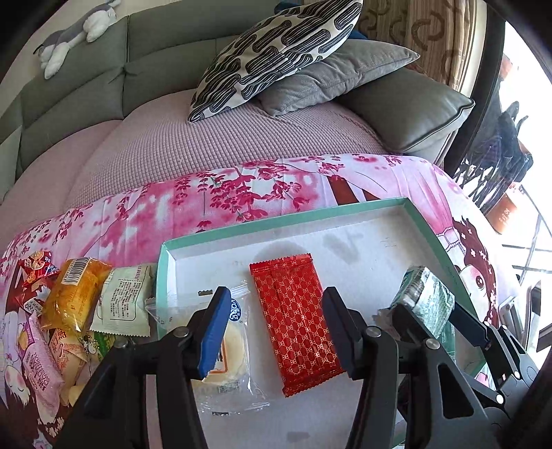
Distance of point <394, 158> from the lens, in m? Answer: 0.333 meters.
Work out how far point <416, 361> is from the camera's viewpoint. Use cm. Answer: 6.0 centimeters, roughly.
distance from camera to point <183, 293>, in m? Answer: Looks like 0.181 meters.
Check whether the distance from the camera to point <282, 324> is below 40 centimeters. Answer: yes
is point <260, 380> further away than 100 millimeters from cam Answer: yes
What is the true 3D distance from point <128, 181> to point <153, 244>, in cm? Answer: Best guess: 17.3 centimeters.
